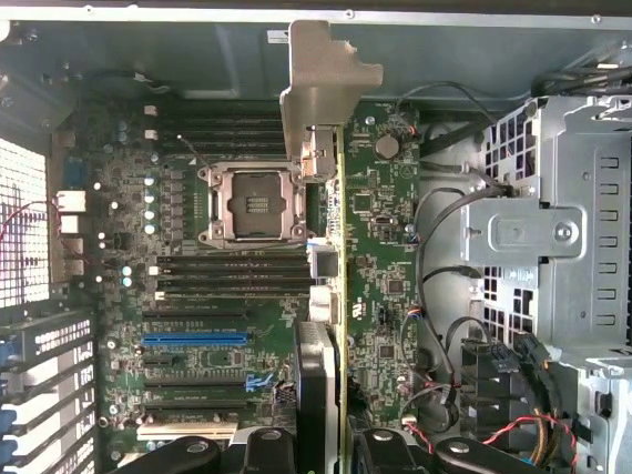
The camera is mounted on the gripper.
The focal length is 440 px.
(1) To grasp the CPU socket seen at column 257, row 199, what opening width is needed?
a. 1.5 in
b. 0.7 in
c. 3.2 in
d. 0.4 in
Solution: c
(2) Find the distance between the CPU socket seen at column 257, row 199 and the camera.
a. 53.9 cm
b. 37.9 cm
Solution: b
